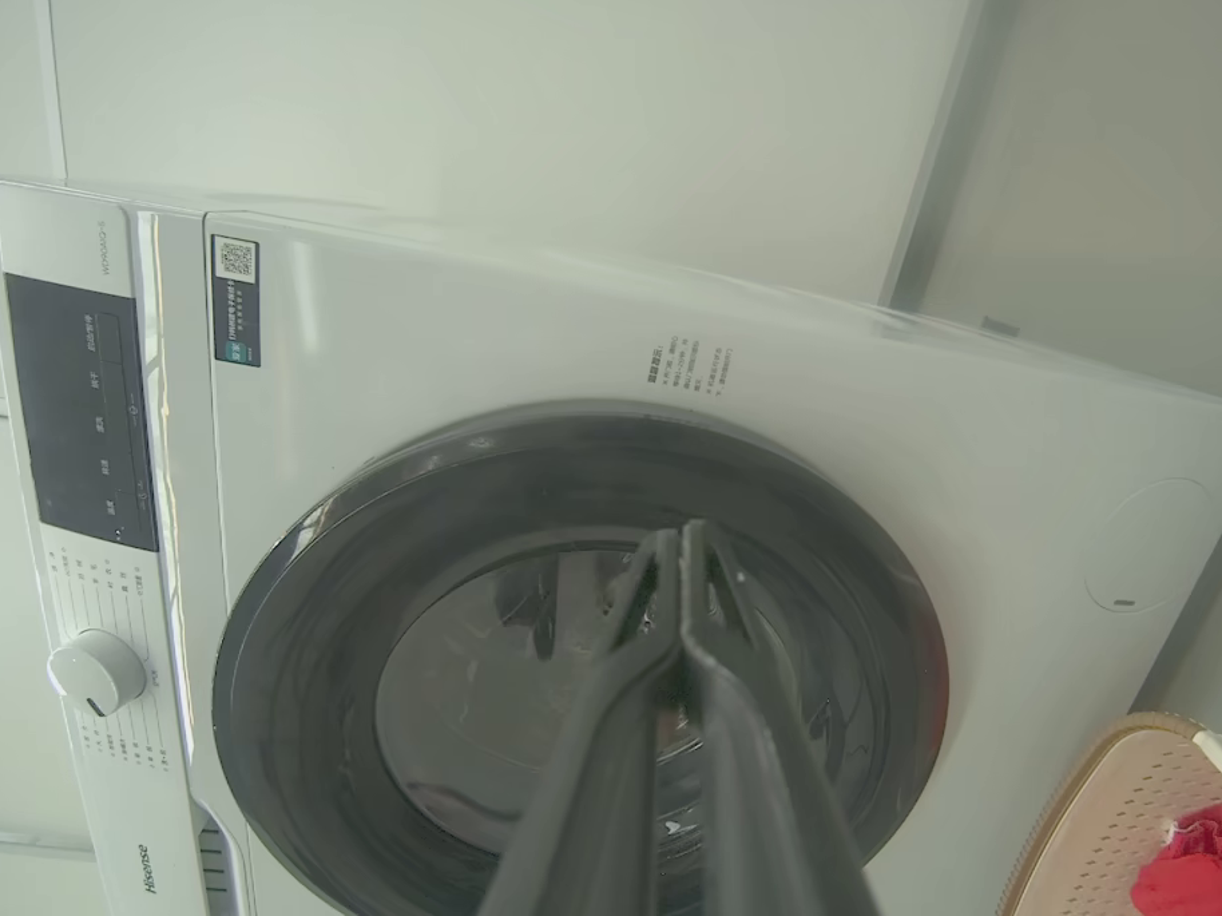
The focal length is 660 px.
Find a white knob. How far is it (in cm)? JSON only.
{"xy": [92, 663], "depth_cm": 38.1}
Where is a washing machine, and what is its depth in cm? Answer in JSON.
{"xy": [372, 419], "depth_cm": 34.9}
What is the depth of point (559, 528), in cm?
37.2
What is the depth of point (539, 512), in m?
0.363
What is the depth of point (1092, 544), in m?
0.415
